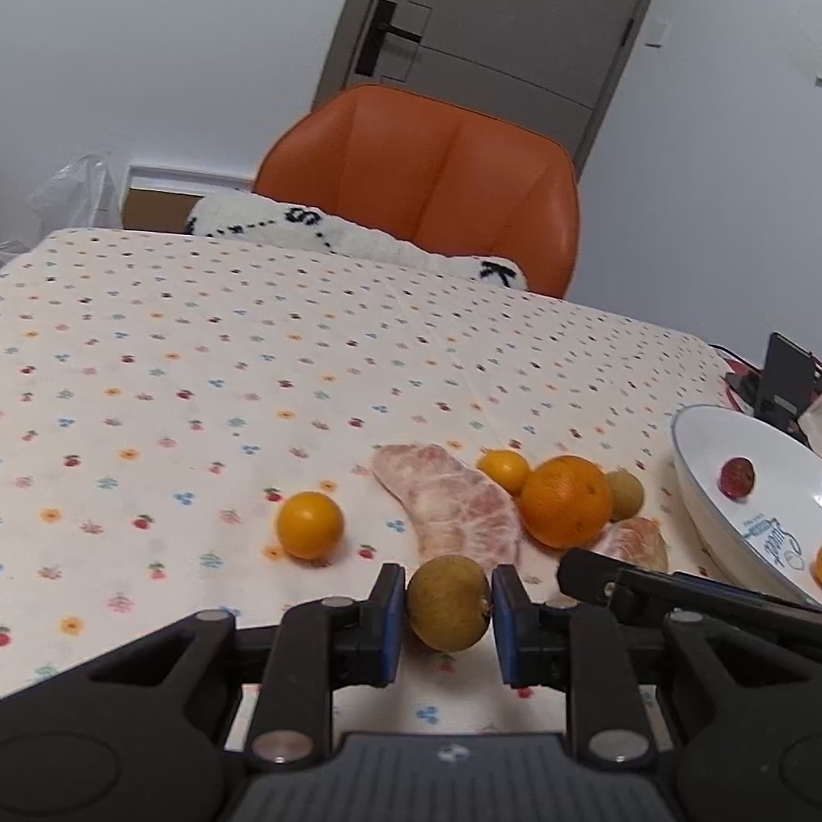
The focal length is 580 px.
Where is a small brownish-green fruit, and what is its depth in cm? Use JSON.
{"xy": [448, 604], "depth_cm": 14.2}
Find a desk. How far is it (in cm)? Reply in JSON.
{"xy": [110, 406], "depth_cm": 23.5}
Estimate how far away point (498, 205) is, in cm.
77.8
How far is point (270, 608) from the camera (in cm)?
18.4
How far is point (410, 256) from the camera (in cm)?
73.8
